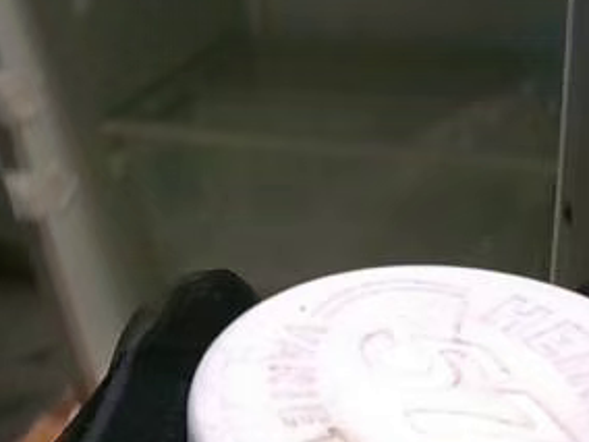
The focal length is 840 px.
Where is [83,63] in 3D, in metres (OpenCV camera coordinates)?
(-0.164, -0.123, 0.676)

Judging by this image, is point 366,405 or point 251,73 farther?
point 251,73

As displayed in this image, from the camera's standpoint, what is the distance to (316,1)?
2.752 ft

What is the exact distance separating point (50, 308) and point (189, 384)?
2.262ft

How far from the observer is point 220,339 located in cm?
6.6

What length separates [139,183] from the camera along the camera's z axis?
0.729 meters

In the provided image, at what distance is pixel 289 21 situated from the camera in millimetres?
857

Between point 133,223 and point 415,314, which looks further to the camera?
point 133,223

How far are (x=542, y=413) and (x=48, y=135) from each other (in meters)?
0.634

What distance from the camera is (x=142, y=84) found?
2.404 feet

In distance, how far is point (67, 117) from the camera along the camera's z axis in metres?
0.666

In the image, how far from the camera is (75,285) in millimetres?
704

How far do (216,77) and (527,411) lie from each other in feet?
2.465

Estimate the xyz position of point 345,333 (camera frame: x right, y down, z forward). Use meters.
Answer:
(0.004, 0.009, 0.066)

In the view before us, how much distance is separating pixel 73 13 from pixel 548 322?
64.3cm

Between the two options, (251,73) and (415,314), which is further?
(251,73)

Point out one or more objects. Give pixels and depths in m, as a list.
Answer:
- white Heinz cap (459, 436): 0.057 m

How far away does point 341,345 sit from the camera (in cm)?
6.5
